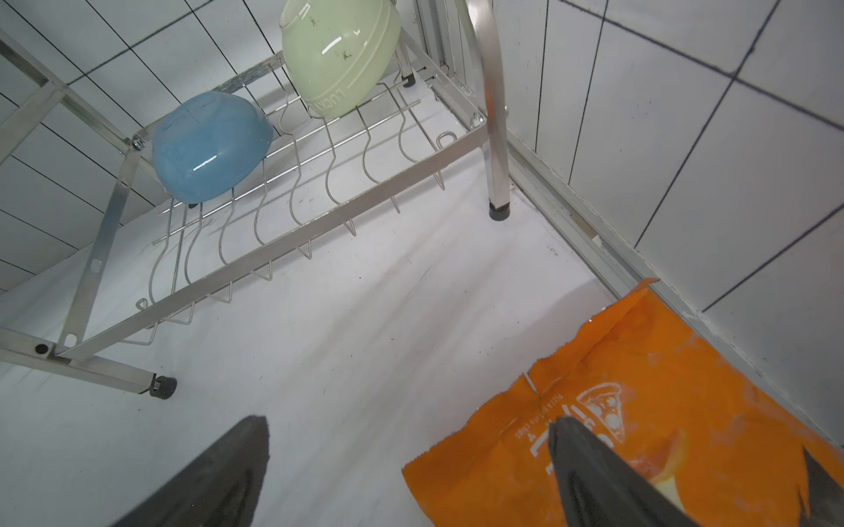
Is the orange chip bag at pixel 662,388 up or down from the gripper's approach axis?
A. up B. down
B
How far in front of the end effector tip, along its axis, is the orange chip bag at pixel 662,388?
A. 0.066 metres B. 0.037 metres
B
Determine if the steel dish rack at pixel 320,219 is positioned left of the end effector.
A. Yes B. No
A
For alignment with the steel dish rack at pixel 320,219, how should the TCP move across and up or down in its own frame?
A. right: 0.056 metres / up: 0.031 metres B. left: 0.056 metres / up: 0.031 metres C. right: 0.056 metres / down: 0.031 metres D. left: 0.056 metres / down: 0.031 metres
B
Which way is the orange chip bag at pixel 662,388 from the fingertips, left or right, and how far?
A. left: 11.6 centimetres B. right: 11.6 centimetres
B
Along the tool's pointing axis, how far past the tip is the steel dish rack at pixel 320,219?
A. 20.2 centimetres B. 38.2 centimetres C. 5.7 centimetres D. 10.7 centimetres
D
